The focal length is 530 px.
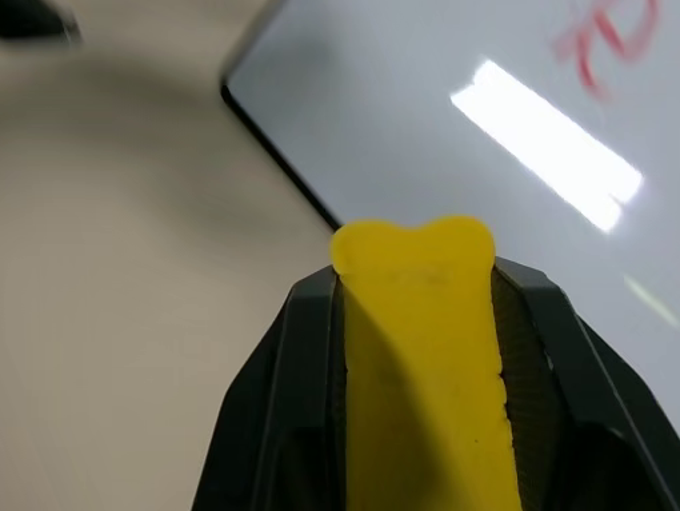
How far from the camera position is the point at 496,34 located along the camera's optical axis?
0.553 feet

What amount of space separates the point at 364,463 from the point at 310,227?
0.393ft

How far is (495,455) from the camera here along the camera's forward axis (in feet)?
0.265

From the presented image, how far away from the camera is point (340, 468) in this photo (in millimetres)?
67

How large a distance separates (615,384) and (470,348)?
2.6cm

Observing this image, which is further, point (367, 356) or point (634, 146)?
point (634, 146)

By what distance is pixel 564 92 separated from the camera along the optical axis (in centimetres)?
15.7

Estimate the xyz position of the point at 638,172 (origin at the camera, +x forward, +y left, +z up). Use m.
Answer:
(0.145, -0.085, 0.023)

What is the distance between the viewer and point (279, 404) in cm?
6.5

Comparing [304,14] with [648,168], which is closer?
[648,168]

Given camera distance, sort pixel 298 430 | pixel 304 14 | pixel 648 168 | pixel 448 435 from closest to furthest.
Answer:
pixel 298 430
pixel 448 435
pixel 648 168
pixel 304 14

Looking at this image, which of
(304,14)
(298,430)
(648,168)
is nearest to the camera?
(298,430)

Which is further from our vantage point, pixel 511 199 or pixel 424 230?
pixel 511 199

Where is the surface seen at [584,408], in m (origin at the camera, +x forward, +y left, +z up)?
(0.062, -0.029, -0.018)

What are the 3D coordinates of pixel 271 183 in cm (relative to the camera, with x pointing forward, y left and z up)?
(20.5, 2.7, 2.8)

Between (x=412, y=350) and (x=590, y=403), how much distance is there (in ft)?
0.101

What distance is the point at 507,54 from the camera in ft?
0.545

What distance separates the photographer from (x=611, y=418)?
0.202 feet

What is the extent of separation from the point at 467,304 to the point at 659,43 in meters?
0.113

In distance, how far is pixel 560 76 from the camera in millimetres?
157

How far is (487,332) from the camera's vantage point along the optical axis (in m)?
0.089

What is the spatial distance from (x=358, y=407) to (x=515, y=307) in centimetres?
3.0

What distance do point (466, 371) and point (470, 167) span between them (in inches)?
3.85
